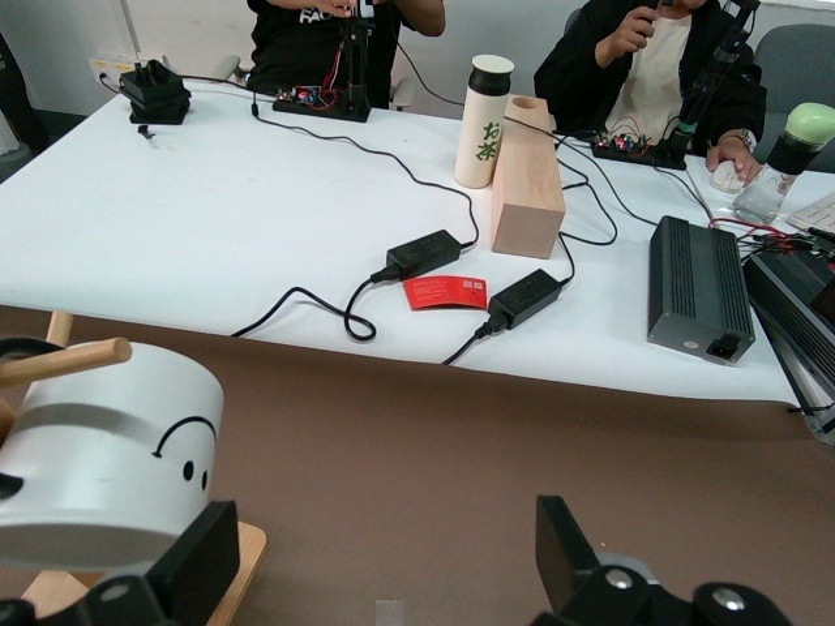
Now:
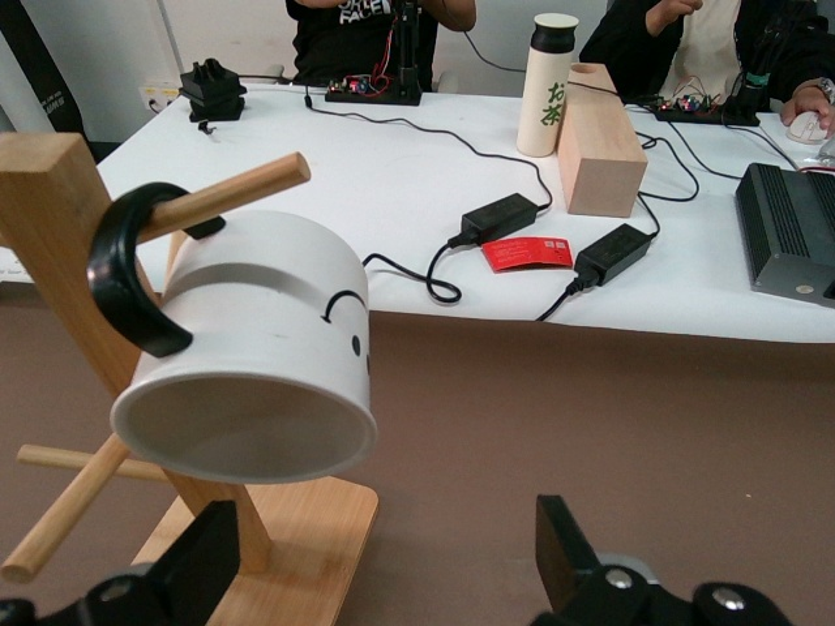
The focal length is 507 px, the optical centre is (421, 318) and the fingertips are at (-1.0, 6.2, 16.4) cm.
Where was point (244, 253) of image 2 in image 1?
[87, 393]
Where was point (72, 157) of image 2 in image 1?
out of view
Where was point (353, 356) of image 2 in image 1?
[183, 482]
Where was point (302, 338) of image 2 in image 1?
[126, 480]
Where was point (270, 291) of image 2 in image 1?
[104, 434]
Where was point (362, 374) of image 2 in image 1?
[190, 496]
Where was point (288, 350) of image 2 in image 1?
[111, 494]
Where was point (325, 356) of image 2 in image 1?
[148, 493]
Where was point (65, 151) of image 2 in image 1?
out of view
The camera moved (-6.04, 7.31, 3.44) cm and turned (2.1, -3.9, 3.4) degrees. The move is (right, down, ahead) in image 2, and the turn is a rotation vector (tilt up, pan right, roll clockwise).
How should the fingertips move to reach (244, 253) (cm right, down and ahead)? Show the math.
In image 1: (87, 393)
Lens distortion: small
Without the rotation = (87, 393) rotated by (-2.1, 3.9, -3.4) degrees = (138, 427)
Disparity in y = 427 - 253 = 174 px
Pixels from centre = 427 - 318 = 109 px
Depth = (focal length * move down - pixels from centre * move ahead) / disparity = (507 * 7.31 - 109 * 3.44) / 174 = (3706.17 - 374.96) / 174 = 3331.21 / 174 = 19.1 cm
Right of the camera = (x - centre x) * depth / focal length = (244 - 421) * 19.1 / 507 = -6.7 cm
Down from the camera = (y - centre y) * depth / focal length = (253 - 318) * 19.1 / 507 = -2.4 cm
From the fingertips = (right, down, depth) - fingertips = (-6.7, -2.4, 19.1) - (-1.0, 6.2, 16.4) = (-5.7, -8.6, 2.7) cm
Between the fingers? no
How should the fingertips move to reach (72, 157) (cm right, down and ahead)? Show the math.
In image 1: out of view, so can't triangulate
Depth by eye ≈ 15.7 cm
Right of the camera ≈ -11.0 cm
Down from the camera ≈ -5.1 cm
From the fingertips = (right, down, depth) - fingertips = (-11.0, -5.1, 15.7) - (-1.0, 6.2, 16.4) = (-10.0, -11.3, -0.7) cm
Between the fingers? no
